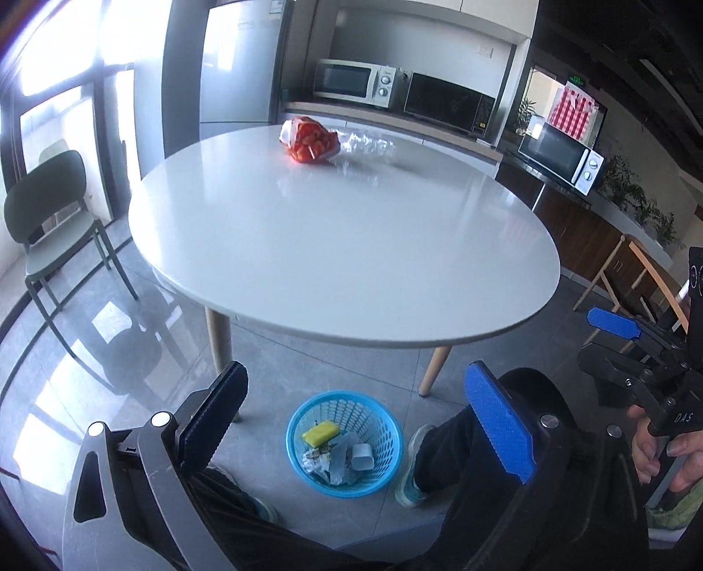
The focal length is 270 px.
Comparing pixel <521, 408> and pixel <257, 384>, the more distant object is pixel <257, 384>.
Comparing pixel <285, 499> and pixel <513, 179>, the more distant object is pixel <513, 179>.
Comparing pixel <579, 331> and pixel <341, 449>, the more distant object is pixel <579, 331>.
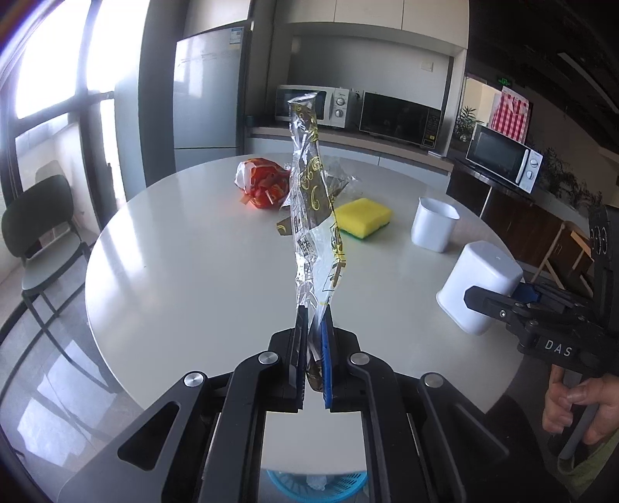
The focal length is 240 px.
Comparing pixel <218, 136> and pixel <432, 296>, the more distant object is pixel <218, 136>.
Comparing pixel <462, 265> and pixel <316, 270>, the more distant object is pixel <462, 265>.
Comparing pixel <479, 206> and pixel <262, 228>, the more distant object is pixel <479, 206>.
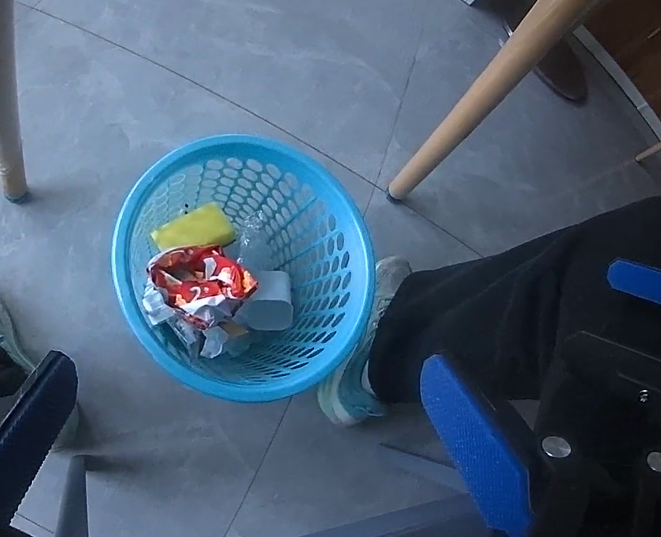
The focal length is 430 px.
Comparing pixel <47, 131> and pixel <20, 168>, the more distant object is pixel <47, 131>.
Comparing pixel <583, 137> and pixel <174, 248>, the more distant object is pixel <583, 137>.
